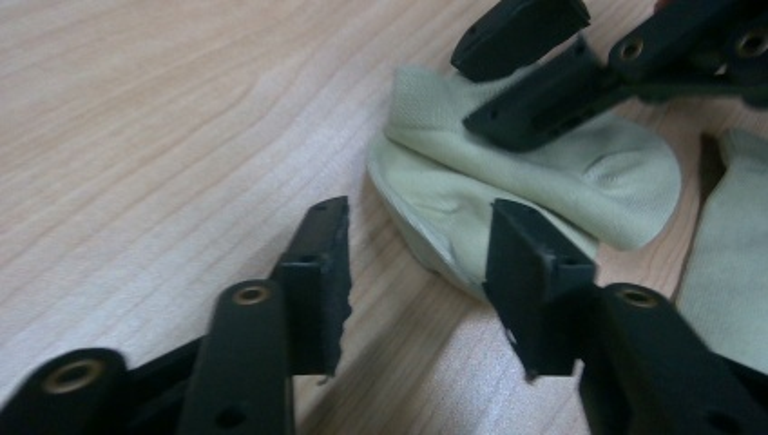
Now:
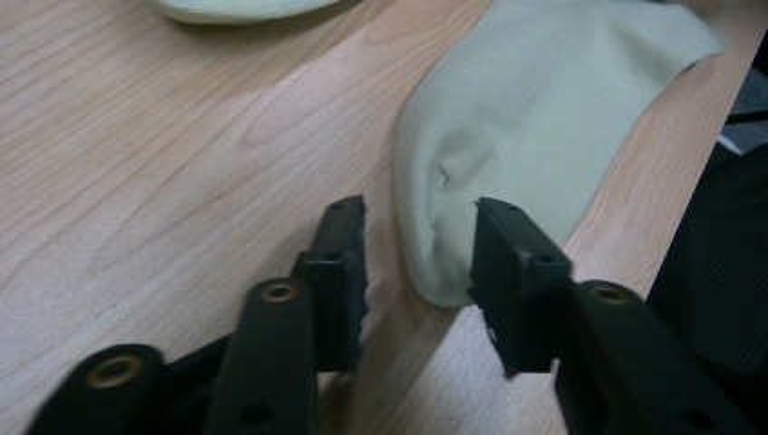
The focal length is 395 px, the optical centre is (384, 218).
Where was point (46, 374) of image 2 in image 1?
out of view
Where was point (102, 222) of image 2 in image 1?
out of view
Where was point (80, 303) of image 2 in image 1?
out of view
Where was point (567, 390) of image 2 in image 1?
on the gripper
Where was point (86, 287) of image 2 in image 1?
out of view
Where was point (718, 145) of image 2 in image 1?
out of view
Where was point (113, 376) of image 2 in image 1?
on the gripper
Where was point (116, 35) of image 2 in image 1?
hidden
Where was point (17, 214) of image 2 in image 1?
out of view
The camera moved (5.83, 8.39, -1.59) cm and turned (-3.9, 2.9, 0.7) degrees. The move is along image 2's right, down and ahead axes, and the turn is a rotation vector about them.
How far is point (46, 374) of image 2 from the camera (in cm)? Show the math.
In image 1: out of view, so can't triangulate
Estimated depth ≈ 8.7 cm
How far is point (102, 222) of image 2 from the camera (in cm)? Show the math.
In image 1: out of view, so can't triangulate
Estimated depth ≈ 10.0 cm
